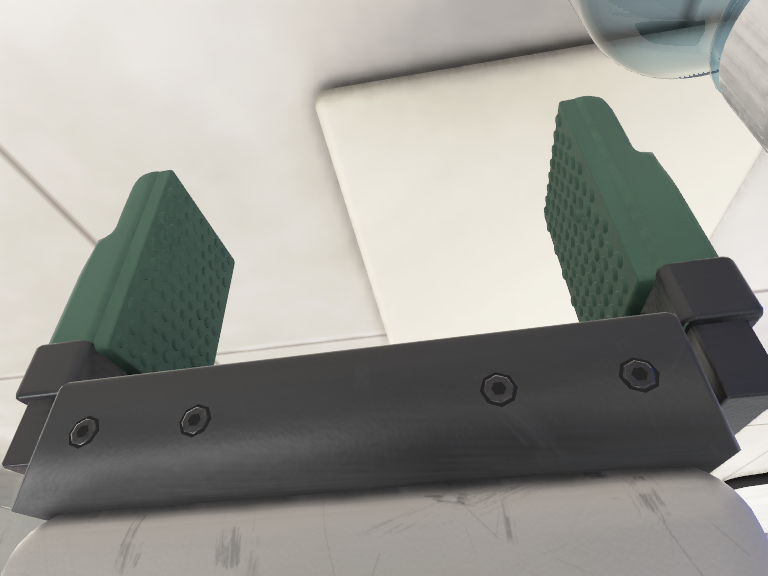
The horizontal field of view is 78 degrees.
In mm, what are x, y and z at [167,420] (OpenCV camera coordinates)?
(-32, 19, 69)

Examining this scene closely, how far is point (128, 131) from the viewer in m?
0.213

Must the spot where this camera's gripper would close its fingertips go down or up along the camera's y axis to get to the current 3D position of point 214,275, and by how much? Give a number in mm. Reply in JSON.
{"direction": "down", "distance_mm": 22}

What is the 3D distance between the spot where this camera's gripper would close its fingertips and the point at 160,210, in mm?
53

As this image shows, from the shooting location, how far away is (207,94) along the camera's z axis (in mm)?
200

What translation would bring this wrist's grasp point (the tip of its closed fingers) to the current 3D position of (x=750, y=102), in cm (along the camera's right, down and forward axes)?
(5.8, -0.2, -5.8)

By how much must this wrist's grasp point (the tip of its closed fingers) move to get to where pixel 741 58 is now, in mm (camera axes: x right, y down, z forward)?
(56, -8, -59)

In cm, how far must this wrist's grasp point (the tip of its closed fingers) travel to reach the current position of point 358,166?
9.4

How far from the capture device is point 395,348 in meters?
0.069

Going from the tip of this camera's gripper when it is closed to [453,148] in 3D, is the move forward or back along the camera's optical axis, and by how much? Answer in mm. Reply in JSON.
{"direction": "forward", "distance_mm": 82}

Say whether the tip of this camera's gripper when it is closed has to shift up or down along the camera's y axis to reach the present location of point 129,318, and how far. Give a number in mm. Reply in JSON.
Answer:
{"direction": "down", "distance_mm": 32}

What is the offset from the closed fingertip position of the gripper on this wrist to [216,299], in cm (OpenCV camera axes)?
(-4.3, 2.9, 0.3)

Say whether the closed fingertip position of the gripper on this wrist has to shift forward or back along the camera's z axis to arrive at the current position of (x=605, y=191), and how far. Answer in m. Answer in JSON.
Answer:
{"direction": "back", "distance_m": 0.040}

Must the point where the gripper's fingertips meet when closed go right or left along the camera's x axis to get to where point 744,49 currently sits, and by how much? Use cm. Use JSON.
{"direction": "right", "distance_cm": 5.7}

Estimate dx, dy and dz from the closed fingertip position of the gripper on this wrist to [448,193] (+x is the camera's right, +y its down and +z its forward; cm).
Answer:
(3.5, -2.1, 10.4)

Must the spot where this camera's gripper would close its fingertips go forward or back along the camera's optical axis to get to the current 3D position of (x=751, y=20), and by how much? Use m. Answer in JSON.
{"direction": "back", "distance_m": 0.062}

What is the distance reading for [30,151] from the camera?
22.0 centimetres

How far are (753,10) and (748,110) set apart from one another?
0.045 ft
